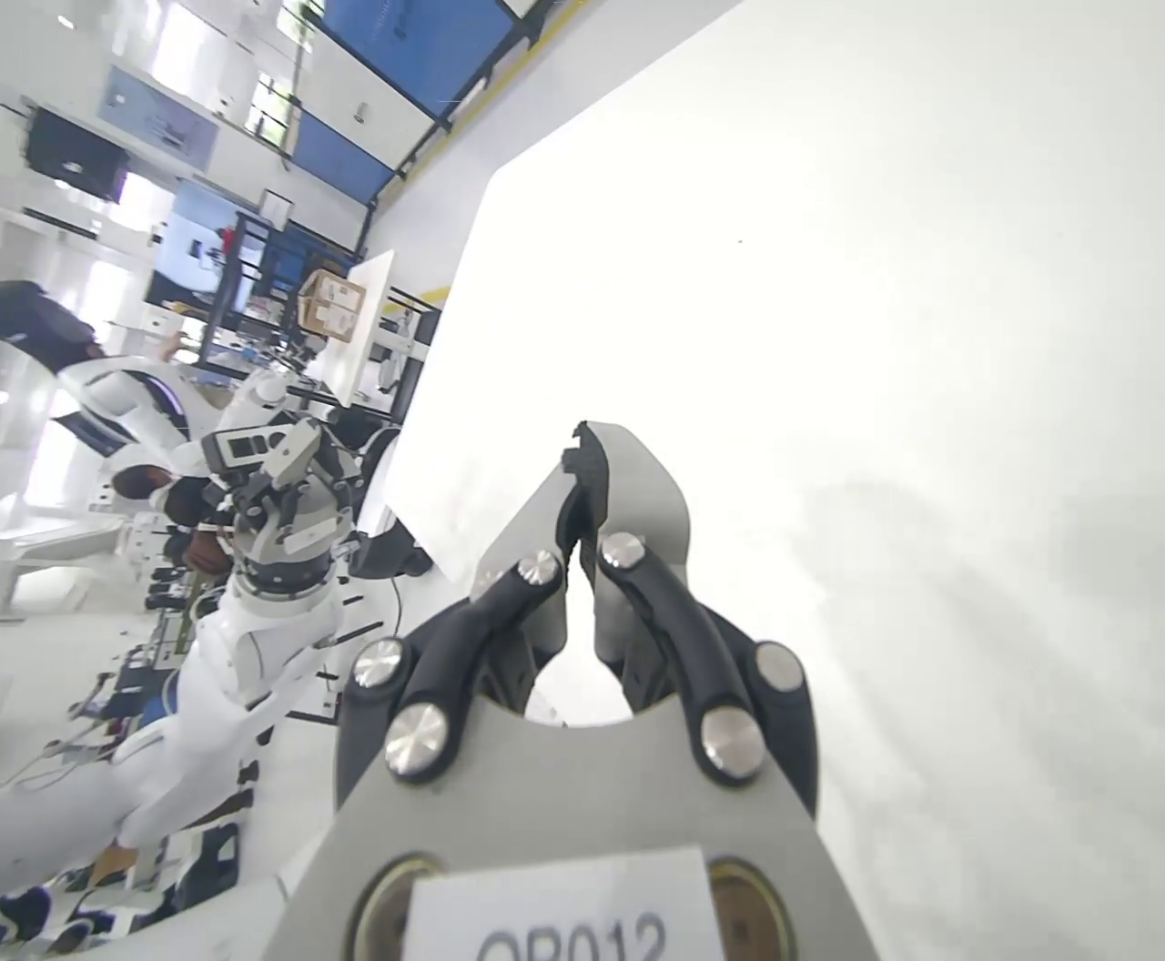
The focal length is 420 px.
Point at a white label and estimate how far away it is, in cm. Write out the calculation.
Location: (629, 905)
Opposite edges: (410, 904), (712, 904)
Size in pixels = 712 - 410 = 302 px
Actual size ~ 3.2 cm
Depth = focal length * actual size / size in pixels = 420 * 3.2 / 302 = 4.5 cm
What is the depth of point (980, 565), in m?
0.16
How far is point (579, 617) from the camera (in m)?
0.30
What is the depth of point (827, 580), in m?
0.20
